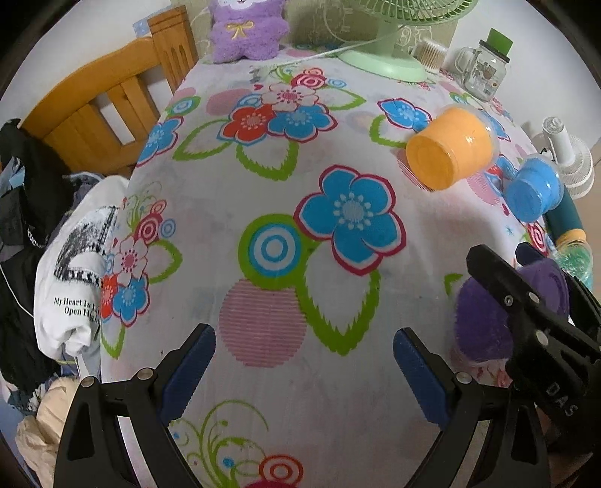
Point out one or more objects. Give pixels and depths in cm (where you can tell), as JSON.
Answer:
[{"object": "purple cup", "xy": [481, 319], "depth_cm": 11.0}, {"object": "wooden chair", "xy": [109, 113]}, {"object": "cloth", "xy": [263, 225], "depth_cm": 16.8}]

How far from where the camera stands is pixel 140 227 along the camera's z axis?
6.50 inches

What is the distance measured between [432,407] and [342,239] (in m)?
0.126

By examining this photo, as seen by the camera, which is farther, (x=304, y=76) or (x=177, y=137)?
(x=304, y=76)

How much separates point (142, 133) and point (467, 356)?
0.745m

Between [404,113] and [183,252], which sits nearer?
[183,252]

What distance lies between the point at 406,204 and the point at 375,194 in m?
0.029

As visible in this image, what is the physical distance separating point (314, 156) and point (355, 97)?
13.4cm

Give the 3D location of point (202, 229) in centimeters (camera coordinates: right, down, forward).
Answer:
(-7.8, -2.5, 16.6)

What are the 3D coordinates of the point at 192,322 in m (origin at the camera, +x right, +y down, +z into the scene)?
(-0.076, 0.042, 0.143)

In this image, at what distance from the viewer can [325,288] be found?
0.506ft

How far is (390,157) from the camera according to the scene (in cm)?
19.7

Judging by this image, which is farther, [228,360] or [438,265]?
[438,265]

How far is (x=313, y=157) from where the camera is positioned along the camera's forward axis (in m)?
0.193

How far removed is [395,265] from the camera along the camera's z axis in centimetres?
16.0

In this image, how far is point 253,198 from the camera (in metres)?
0.176

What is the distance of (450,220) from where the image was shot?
0.176m

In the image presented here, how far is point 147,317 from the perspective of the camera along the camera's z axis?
0.142 metres
